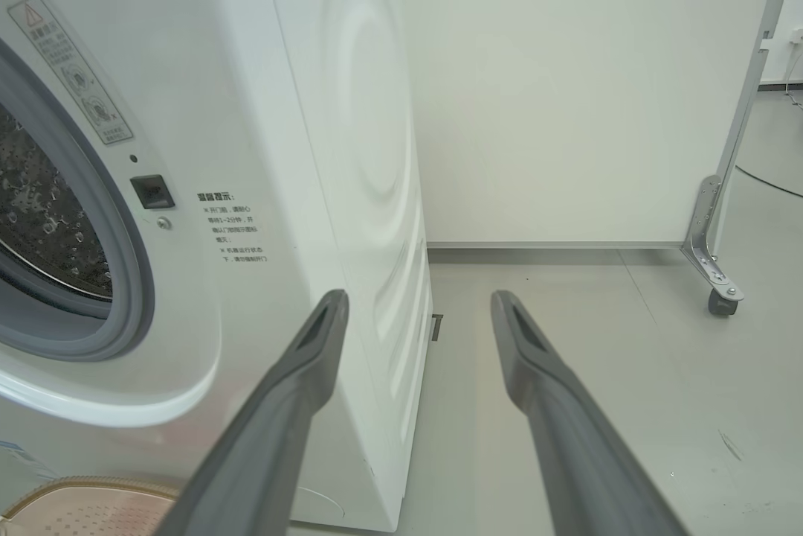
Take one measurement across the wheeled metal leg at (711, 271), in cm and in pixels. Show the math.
Physical span: about 25.5 cm
Edge pixels: (697, 194), (720, 314)
Apparent span = sqrt((720 - 697)^2 + (314 - 194)^2) = 122 px
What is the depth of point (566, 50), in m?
0.644
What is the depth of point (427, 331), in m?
0.749
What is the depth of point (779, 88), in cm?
218.3
